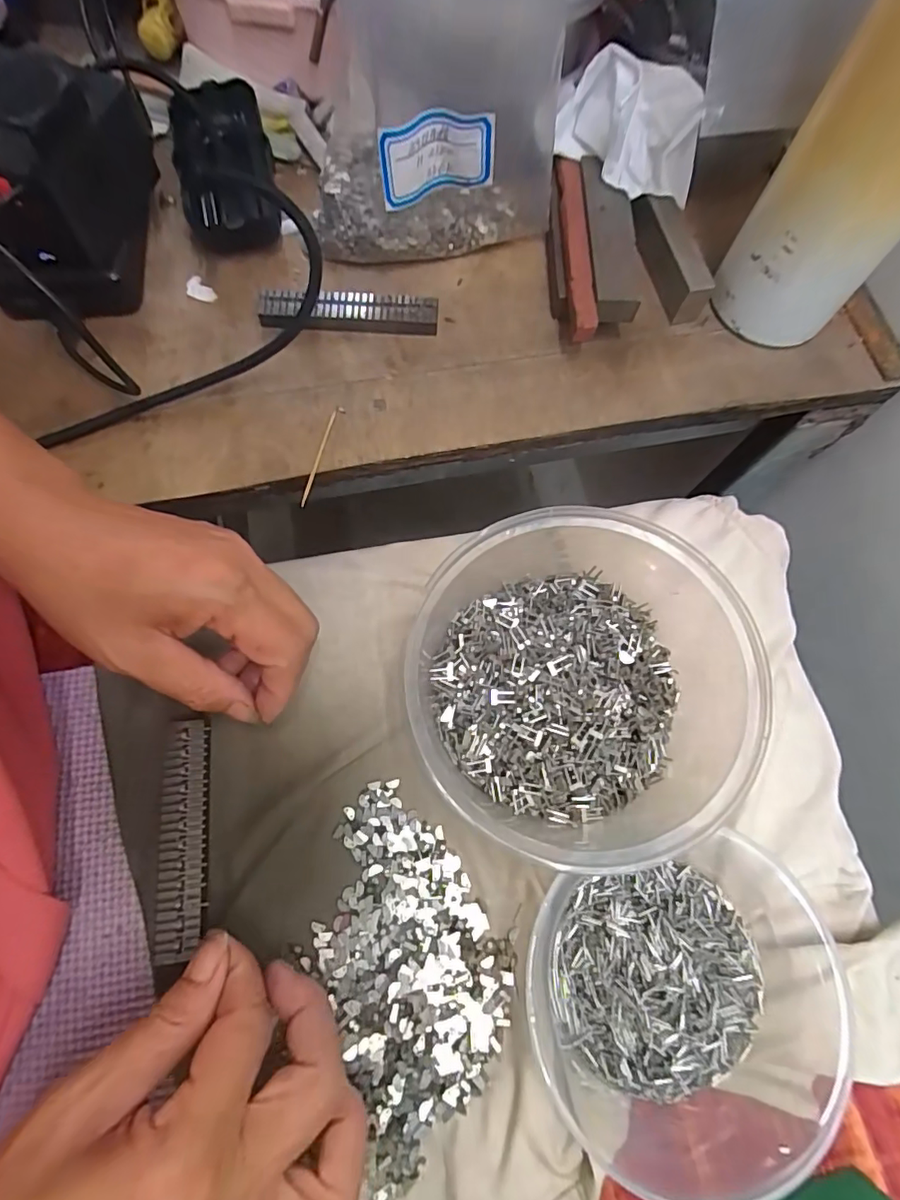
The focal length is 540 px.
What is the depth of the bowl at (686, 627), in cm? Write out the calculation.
Opposite edges: (402, 685), (773, 687)
Real span ≈ 16.5 cm
Span in the image = √((773 − 402)² + (687 − 685)²) = 371 px
Distance = focal length × real span ÷ span in the image = 540 × 16.5 ÷ 371 = 24.0 cm
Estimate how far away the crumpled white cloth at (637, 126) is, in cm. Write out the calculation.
Opposite edges: (656, 63), (630, 200)
Real span ≈ 7.7 cm
Span in the image = √((656 − 630)² + (200 − 63)²) = 139 px
Distance = focal length × real span ÷ span in the image = 540 × 7.7 ÷ 139 = 29.9 cm
